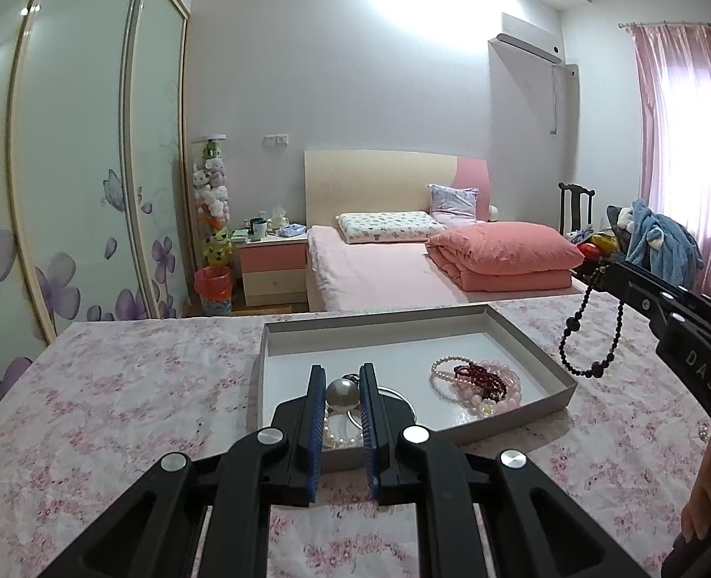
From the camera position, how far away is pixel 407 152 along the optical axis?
2.23 meters

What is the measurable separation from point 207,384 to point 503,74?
3.12 meters

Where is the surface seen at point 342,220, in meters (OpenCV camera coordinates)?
(-0.083, -0.464, 2.105)

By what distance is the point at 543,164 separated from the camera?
2533 mm

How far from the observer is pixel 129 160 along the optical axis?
3.723 feet

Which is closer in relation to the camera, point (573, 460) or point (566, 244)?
point (573, 460)

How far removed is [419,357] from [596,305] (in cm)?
47.0

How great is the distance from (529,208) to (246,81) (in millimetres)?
2672

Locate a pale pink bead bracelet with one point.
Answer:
(503, 398)

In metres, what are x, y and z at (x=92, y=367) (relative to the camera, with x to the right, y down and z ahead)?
(-0.369, 0.109, 0.323)

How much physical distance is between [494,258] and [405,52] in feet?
6.10

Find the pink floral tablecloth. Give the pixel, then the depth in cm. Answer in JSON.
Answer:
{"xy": [138, 398], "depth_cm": 28.7}

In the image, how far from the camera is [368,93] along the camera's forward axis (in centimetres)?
205.1

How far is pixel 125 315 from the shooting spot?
118.2 centimetres

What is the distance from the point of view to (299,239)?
2.02 metres

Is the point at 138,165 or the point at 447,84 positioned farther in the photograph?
the point at 447,84

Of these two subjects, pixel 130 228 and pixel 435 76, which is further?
pixel 435 76

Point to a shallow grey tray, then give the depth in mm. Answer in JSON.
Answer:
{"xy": [529, 372], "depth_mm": 351}

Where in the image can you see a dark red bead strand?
[477, 375]

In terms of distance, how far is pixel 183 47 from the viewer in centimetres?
155.2

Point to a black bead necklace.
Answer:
[590,342]

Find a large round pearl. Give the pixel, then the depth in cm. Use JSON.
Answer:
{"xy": [342, 393], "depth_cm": 12.4}

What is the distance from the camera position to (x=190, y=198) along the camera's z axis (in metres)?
1.99
